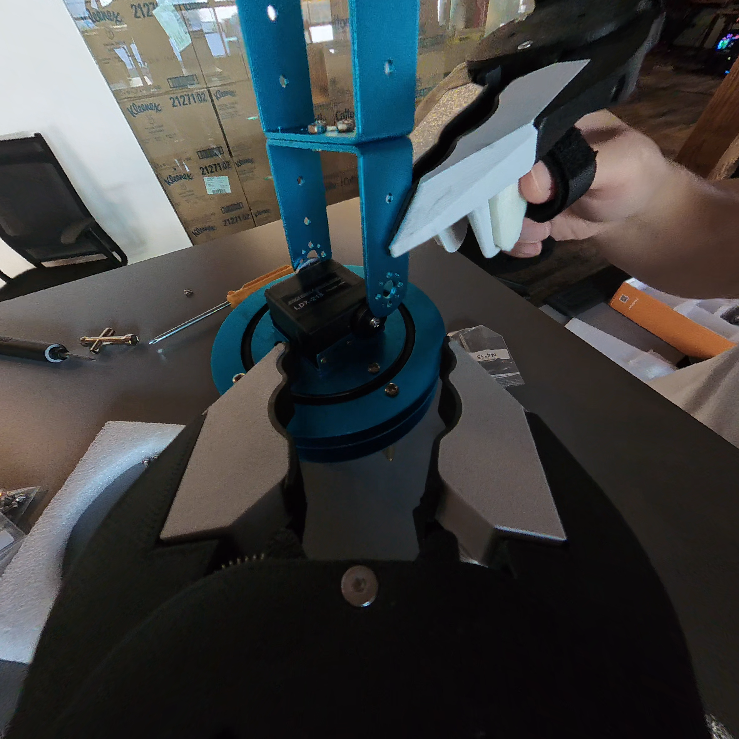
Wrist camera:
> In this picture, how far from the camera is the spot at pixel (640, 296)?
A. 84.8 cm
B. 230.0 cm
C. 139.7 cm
A
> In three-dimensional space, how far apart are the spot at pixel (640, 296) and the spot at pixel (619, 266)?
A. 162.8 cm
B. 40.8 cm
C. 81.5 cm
C
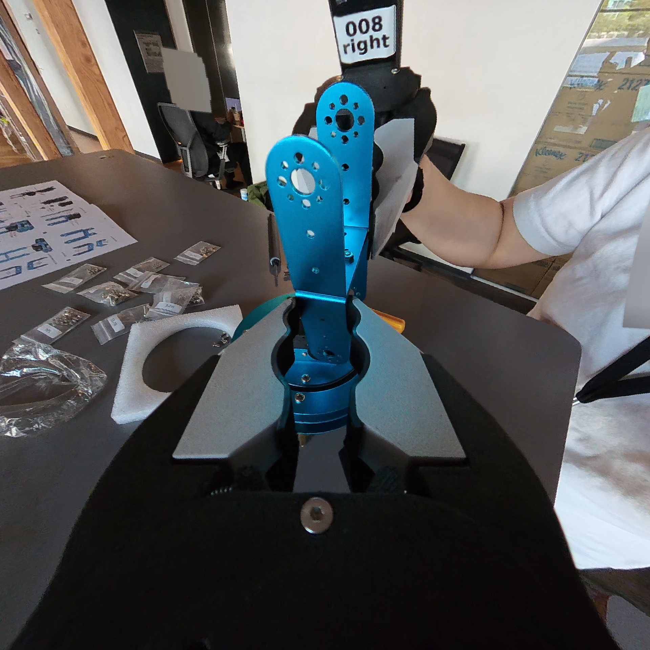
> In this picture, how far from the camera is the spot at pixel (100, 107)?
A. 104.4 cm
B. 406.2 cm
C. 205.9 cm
C
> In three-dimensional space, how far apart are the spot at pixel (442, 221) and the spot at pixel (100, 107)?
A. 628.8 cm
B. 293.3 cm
B
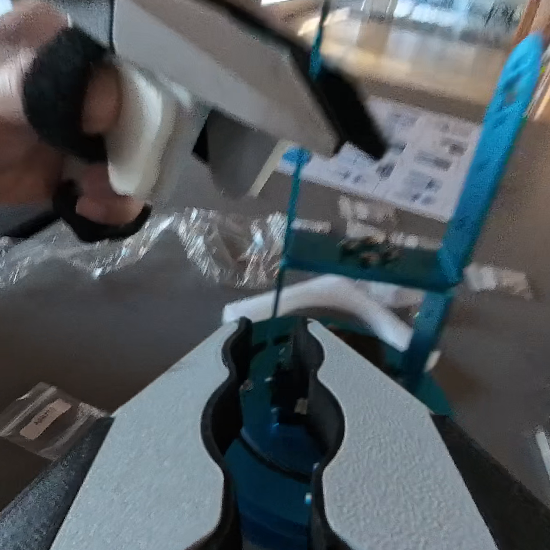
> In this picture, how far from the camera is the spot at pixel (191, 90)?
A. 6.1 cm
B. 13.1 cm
B
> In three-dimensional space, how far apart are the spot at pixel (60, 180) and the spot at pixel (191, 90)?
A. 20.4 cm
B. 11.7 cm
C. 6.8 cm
B
